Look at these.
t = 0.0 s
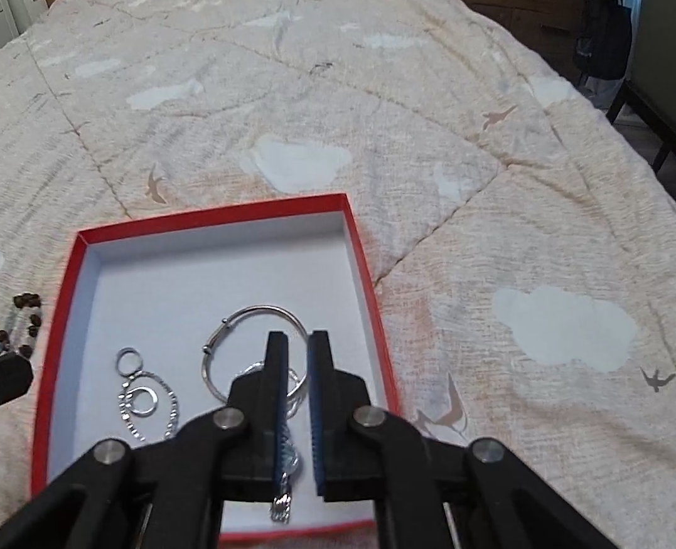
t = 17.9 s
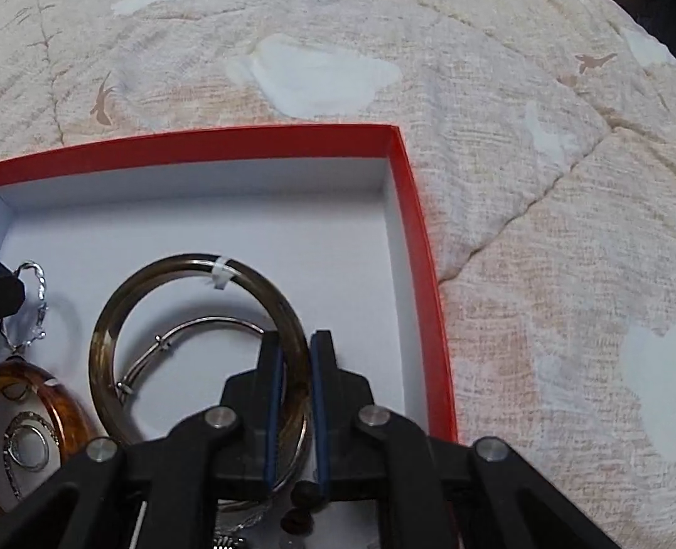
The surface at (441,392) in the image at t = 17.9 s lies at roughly 95 millimeters from the camera.
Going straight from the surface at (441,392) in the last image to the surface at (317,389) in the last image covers 32 millimeters.
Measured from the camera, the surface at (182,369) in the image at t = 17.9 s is 124 millimeters away.
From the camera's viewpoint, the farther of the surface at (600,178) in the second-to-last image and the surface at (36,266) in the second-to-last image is the surface at (600,178) in the second-to-last image.
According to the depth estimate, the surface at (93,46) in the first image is 635 millimeters from the camera.
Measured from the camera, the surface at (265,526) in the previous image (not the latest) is 175 millimeters away.
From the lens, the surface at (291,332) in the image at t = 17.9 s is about 112 millimeters away.
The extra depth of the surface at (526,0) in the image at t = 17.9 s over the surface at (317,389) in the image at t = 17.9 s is 186 millimeters.
